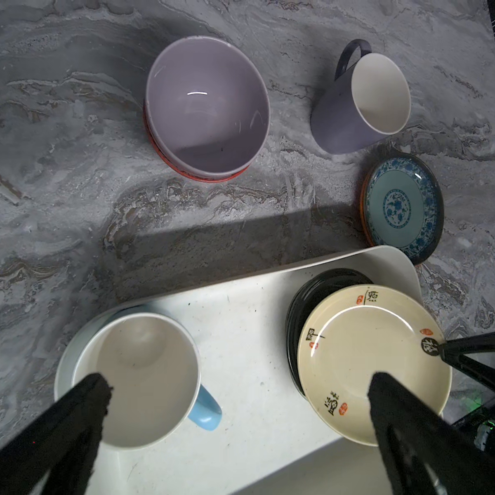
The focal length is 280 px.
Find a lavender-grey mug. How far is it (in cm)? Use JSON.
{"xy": [346, 128], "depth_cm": 32.2}
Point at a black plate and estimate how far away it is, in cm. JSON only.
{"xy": [335, 279], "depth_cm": 32.9}
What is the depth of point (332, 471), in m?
0.33
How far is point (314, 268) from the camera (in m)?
0.36
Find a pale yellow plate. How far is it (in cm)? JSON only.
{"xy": [371, 331], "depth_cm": 31.8}
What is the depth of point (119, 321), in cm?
18.5
